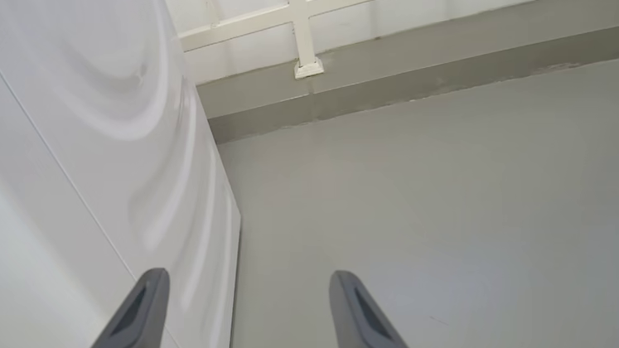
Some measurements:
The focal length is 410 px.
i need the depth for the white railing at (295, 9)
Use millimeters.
Approximately 811 mm.
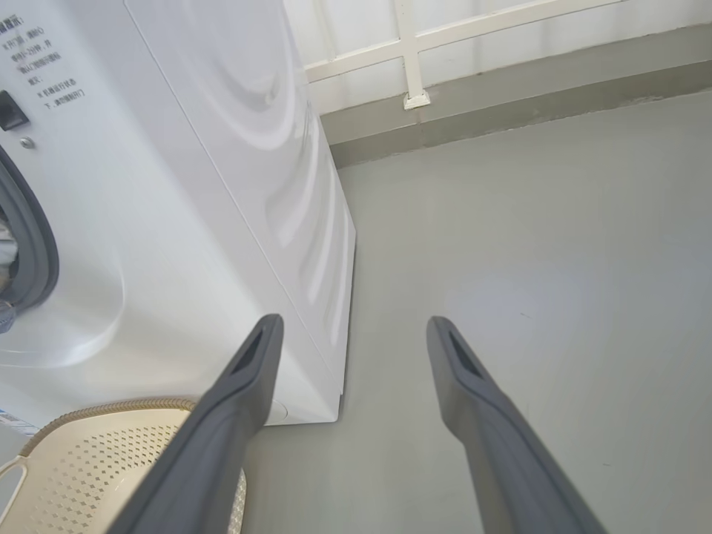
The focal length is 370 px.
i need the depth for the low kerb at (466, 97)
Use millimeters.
Approximately 804 mm.
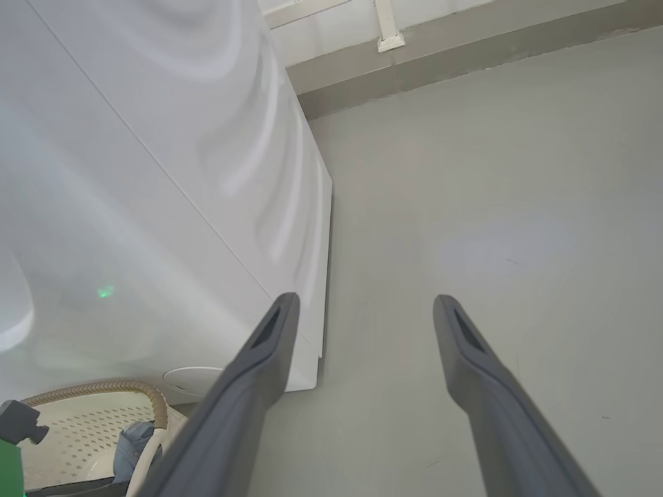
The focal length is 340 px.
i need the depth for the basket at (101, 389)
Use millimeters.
Approximately 329 mm.
